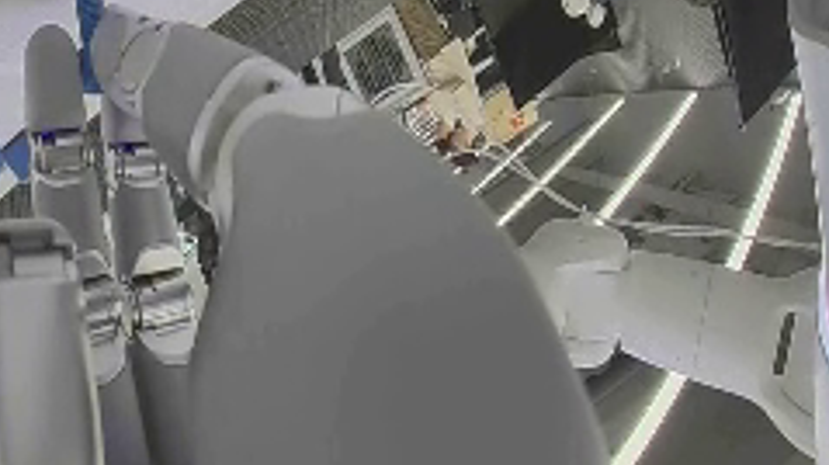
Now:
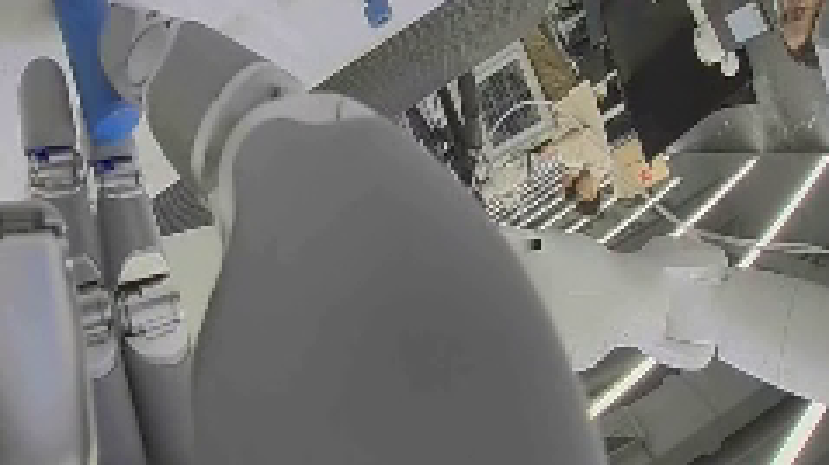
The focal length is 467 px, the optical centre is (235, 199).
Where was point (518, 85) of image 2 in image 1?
[390, 45]
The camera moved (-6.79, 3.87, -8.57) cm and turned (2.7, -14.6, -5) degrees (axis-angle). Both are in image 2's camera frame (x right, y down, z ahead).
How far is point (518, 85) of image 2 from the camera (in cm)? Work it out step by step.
Match in image 1: (390, 45)
Lens distortion: too large to triangulate
Depth by eye ≈ 223.5 cm
